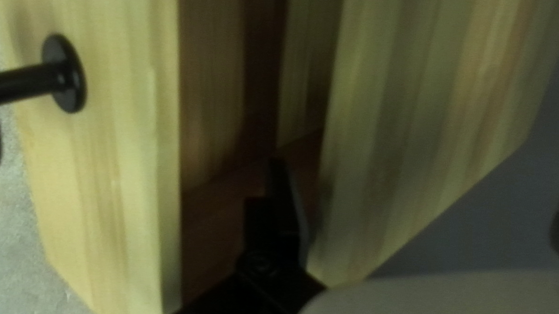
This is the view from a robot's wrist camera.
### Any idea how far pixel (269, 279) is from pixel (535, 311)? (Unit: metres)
0.047 metres

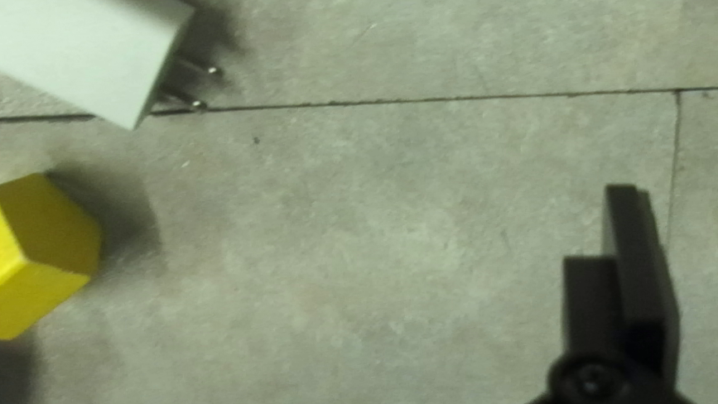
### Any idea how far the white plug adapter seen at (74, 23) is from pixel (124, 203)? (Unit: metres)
0.074 metres

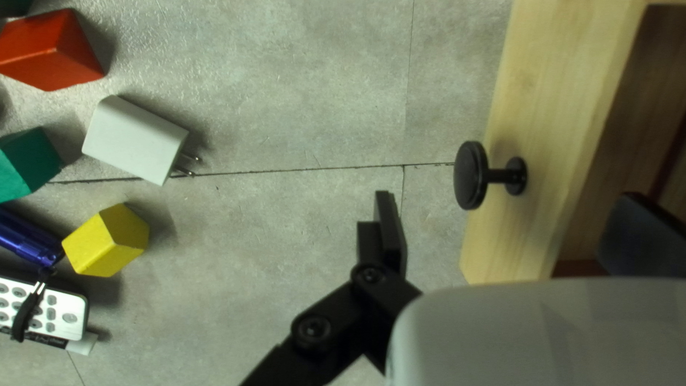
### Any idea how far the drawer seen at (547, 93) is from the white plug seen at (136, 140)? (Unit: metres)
0.233 metres

